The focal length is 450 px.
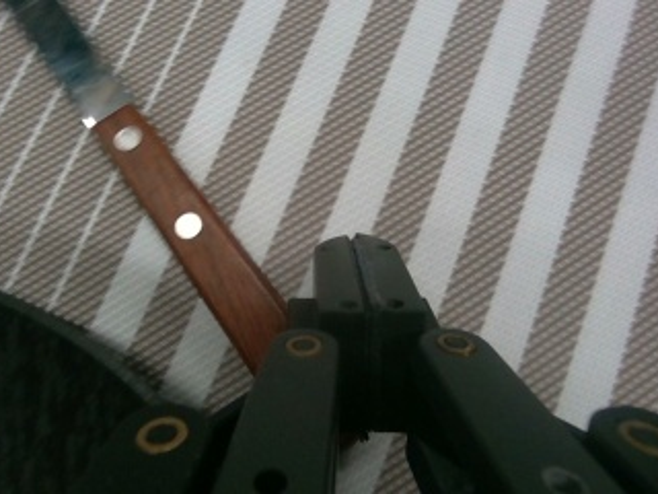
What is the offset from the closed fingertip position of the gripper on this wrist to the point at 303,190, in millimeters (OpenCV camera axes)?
(-11, -21, 3)

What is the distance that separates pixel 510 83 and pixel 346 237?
62 mm

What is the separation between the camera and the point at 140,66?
0.121 meters

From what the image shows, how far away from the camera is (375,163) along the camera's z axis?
0.385ft

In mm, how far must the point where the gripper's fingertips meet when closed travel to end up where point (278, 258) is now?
17

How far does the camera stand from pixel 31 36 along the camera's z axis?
0.114m

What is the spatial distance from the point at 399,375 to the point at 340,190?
54 millimetres

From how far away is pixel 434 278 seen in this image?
113mm

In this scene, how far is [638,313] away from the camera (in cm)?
11.3

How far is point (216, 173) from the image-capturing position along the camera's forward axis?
0.116 meters

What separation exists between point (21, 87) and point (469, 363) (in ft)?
0.436

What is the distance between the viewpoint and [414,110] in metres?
0.120

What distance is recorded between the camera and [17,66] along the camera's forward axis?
12.0 centimetres

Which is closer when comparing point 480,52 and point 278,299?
point 278,299

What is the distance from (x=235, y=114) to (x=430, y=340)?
81 mm

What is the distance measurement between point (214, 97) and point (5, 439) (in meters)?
0.093

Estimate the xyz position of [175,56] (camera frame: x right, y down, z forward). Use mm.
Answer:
(-42, -53, 121)

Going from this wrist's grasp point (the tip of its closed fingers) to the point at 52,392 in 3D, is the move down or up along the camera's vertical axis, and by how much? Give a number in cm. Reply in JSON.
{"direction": "down", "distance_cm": 2.3}

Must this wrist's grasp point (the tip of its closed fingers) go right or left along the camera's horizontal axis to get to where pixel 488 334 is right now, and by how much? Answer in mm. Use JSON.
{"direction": "right", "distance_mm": 35}

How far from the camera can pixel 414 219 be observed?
11.5 cm

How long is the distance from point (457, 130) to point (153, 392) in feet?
0.315

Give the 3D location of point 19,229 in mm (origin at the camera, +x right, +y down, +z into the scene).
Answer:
(-81, -5, 112)

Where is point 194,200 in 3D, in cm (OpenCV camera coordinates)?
(-3.3, -1.1, 10.7)

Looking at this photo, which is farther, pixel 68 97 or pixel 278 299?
pixel 68 97
